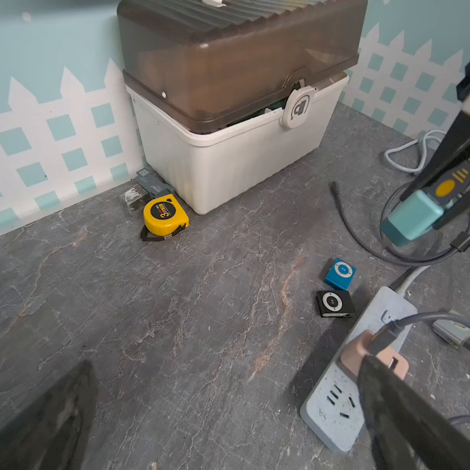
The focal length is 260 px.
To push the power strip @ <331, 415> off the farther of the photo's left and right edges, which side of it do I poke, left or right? right
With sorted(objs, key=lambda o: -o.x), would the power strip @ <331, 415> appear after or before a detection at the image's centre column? before
